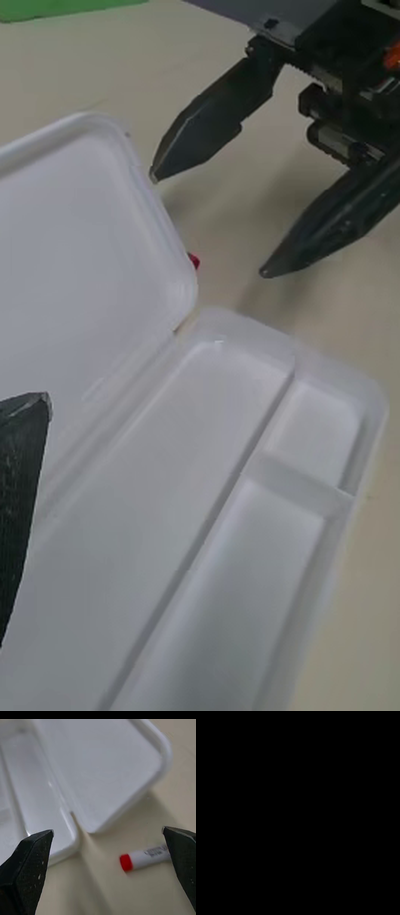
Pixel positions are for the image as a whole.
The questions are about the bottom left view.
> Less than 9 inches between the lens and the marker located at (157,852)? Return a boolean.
True
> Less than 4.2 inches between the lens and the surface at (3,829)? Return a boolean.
False
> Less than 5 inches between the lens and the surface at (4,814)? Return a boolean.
False
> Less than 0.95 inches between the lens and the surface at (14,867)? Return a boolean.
False
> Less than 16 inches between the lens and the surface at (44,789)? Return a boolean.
True
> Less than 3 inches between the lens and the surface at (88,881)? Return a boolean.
False
